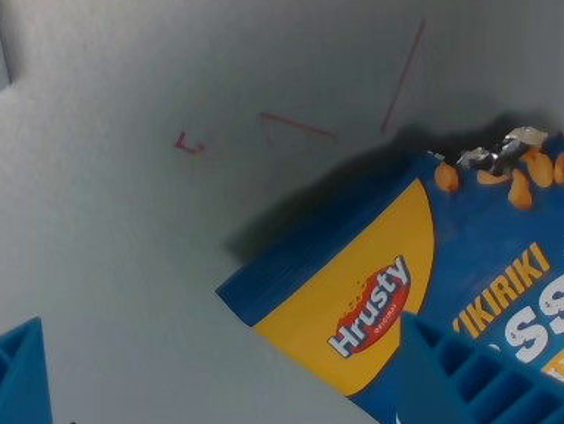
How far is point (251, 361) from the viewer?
42.7 cm

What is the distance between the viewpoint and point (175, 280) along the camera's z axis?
16.09 inches

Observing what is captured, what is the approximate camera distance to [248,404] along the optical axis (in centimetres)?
43.5

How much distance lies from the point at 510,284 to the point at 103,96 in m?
0.19

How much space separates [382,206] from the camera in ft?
1.22

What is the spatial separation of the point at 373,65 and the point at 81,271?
0.516 feet

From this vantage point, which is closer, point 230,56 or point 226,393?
point 230,56

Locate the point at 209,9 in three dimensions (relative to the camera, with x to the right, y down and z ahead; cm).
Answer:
(-2.9, -8.1, 36.8)

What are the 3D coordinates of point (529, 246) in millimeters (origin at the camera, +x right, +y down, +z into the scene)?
(101, 15, 379)

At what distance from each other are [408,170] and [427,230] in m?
0.03

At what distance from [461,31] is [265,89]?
0.269 ft

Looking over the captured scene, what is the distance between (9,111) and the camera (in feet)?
1.23

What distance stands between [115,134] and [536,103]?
17.8cm

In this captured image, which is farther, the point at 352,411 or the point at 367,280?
the point at 352,411

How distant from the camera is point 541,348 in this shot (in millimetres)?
393

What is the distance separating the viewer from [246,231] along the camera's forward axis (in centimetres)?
40.3

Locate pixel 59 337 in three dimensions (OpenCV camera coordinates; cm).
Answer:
(-10.5, 5.9, 41.4)

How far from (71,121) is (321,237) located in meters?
0.12

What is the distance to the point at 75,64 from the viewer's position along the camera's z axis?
1.217 ft

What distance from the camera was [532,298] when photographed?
38.6 centimetres
